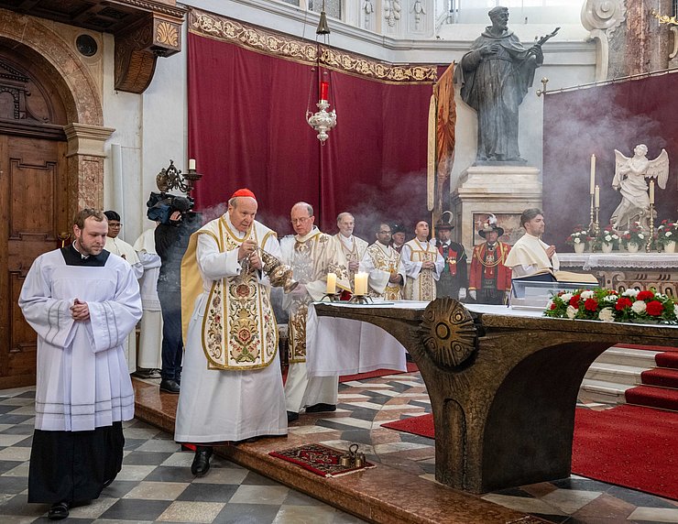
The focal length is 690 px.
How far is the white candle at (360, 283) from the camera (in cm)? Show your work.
Opposite edges: (361, 271), (360, 295)
Real size ~ 14.1 cm
Size in pixels = sqrt((361 - 360)**2 + (295 - 271)**2) = 24 px
Distance from the camera = focal length * real size / size in pixels = 690 * 14.1 / 24 = 405.4 cm
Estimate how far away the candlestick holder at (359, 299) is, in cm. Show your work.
Opposite edges: (348, 300), (373, 301)
Real size ~ 14.5 cm
Size in pixels = sqrt((373 - 348)**2 + (301 - 300)**2) = 25 px
Distance from the camera = focal length * real size / size in pixels = 690 * 14.5 / 25 = 400.2 cm
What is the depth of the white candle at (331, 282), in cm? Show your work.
Opposite edges: (332, 272), (330, 294)
Real size ~ 13.2 cm
Size in pixels = sqrt((332 - 330)**2 + (294 - 272)**2) = 22 px
Distance from the camera = focal length * real size / size in pixels = 690 * 13.2 / 22 = 414.0 cm
